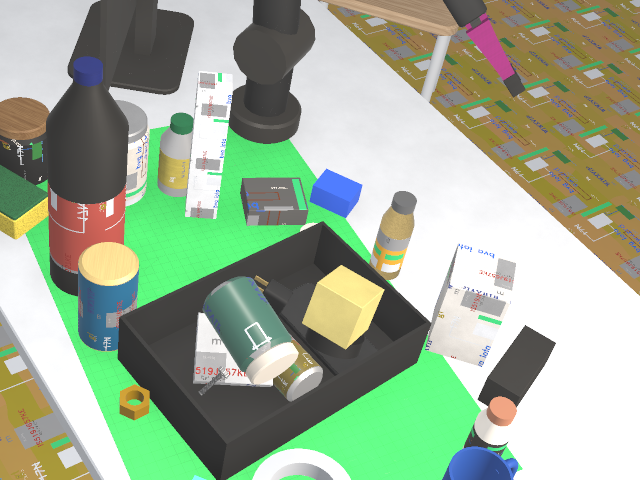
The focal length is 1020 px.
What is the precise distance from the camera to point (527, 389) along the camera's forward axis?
4.027 feet

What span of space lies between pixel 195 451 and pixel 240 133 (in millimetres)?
548

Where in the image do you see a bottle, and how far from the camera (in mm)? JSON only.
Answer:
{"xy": [493, 426], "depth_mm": 1096}

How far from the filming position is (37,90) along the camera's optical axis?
59.01 inches

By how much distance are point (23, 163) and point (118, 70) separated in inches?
11.57

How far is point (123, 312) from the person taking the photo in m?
1.140

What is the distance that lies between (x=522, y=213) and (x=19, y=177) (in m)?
0.705

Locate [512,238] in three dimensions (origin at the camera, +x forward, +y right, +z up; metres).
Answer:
(1.441, 0.273, 0.002)

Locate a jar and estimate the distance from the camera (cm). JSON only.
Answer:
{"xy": [250, 329], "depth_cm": 108.8}

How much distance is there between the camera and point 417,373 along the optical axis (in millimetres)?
1236

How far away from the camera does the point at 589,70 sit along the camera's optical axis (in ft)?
11.114

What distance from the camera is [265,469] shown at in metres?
1.077

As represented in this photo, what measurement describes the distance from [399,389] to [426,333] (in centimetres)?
7.5

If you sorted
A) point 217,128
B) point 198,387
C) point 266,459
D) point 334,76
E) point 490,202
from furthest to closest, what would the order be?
1. point 334,76
2. point 490,202
3. point 217,128
4. point 198,387
5. point 266,459

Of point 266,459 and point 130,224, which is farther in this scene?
point 130,224

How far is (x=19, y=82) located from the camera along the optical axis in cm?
150.5

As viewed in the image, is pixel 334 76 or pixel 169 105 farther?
pixel 334 76

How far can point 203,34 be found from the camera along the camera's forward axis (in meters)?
1.672

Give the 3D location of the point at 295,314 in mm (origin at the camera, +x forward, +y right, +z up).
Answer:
(1256, -30, -92)
